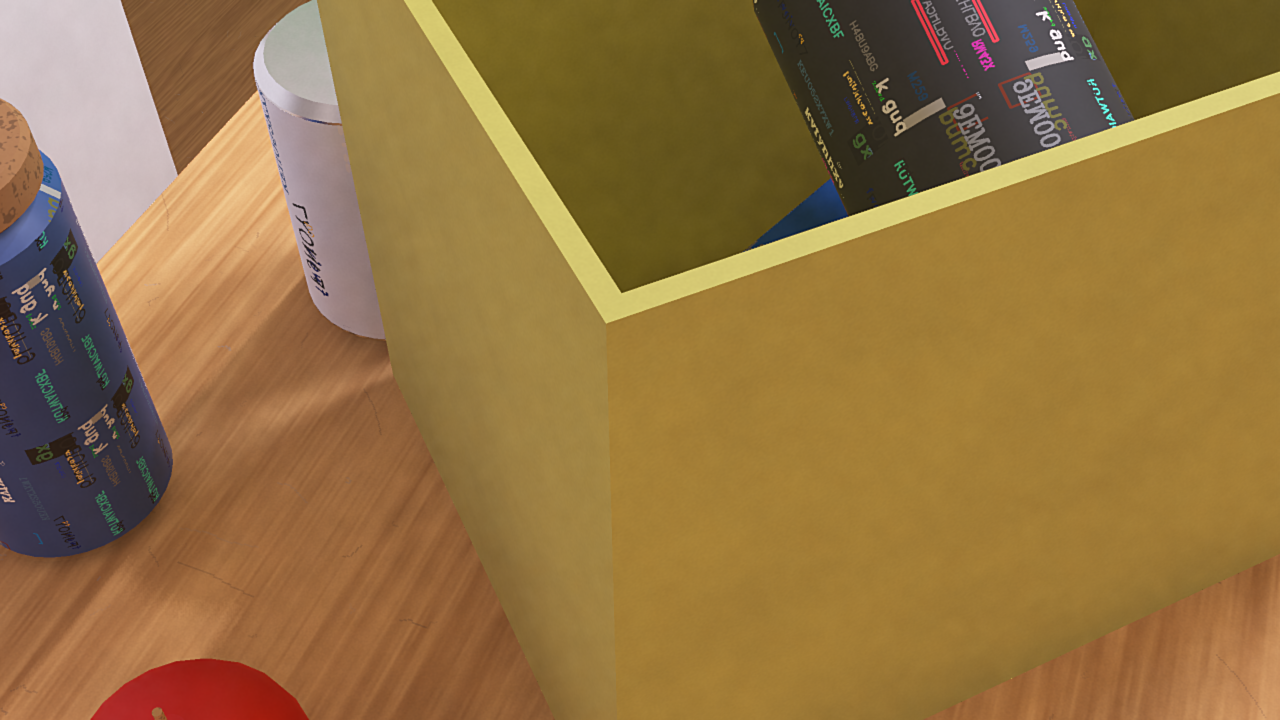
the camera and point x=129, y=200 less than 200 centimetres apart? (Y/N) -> Y.
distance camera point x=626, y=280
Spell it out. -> Fifty-two centimetres.
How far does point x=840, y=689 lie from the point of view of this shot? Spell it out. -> Thirty-seven centimetres.
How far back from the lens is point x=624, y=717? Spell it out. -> Thirty-three centimetres.
